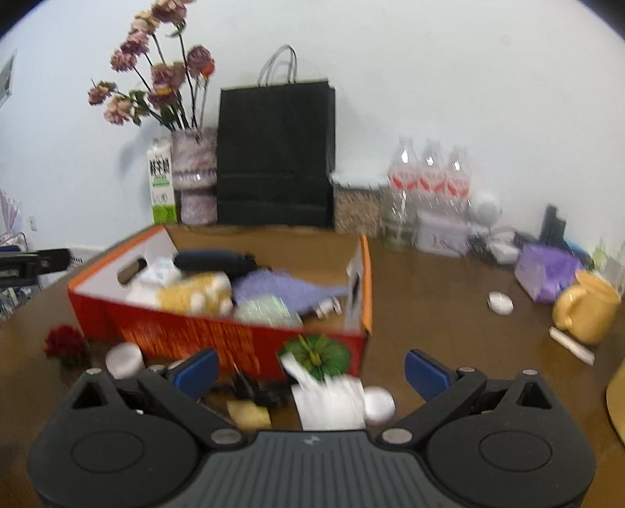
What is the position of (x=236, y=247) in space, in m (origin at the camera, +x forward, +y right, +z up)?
(0.448, -0.121, 0.054)

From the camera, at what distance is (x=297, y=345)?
22.3 cm

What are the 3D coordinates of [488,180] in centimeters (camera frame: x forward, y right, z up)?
(58.2, 42.6, 24.8)

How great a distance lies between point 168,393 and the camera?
7.1 cm

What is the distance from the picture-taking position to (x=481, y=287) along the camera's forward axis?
1.413 ft

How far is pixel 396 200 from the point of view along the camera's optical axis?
564 mm

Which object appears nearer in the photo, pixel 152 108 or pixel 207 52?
pixel 207 52

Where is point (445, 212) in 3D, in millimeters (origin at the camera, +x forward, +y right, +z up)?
(586, 294, 154)

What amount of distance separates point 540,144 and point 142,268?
0.891 metres

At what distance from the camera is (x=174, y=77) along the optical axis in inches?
17.31

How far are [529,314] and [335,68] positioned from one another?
64.5cm

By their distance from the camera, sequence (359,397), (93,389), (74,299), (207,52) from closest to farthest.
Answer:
(93,389)
(359,397)
(74,299)
(207,52)

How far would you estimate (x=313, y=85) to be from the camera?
1.575ft

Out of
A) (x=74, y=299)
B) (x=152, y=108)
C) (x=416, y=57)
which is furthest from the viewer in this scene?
(x=152, y=108)

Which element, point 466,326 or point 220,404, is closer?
point 220,404

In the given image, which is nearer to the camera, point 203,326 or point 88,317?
point 203,326

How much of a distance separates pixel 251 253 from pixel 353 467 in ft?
1.384

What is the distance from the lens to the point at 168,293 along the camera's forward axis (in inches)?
10.82

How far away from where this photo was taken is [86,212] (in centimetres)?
90.0

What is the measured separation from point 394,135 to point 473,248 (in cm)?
31.2

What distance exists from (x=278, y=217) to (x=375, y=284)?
0.293 meters

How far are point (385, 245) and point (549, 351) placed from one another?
0.372m

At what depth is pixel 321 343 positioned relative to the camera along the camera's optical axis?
8.61 inches
